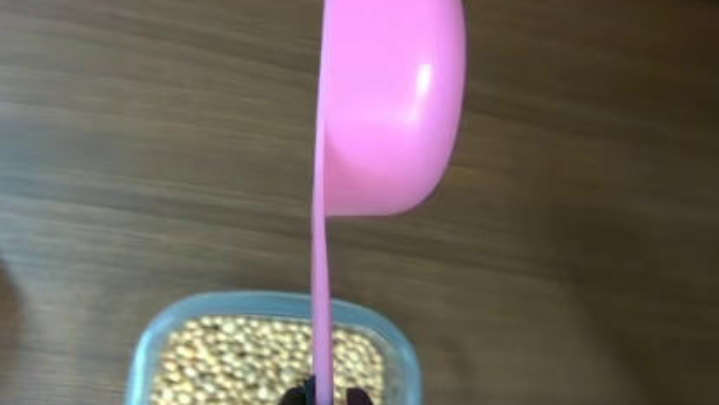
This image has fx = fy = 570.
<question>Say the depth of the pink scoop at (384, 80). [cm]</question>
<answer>~10.9 centimeters</answer>
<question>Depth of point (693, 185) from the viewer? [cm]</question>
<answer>~46.7 centimeters</answer>
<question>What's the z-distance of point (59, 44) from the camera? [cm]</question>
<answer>~39.8 centimeters</answer>
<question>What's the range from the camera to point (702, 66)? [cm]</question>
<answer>~49.2 centimeters</answer>
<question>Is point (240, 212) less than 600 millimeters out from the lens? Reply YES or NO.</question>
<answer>YES</answer>
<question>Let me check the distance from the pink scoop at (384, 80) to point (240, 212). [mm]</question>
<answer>~303 millimeters</answer>
